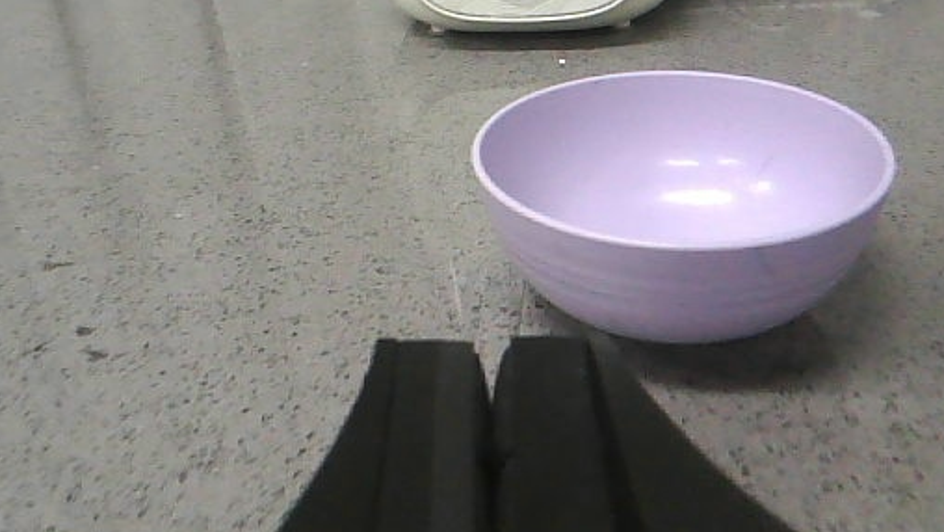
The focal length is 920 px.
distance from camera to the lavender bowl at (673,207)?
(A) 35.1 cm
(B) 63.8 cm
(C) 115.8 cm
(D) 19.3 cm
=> (A) 35.1 cm
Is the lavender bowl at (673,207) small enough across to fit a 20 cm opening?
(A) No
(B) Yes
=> (B) Yes
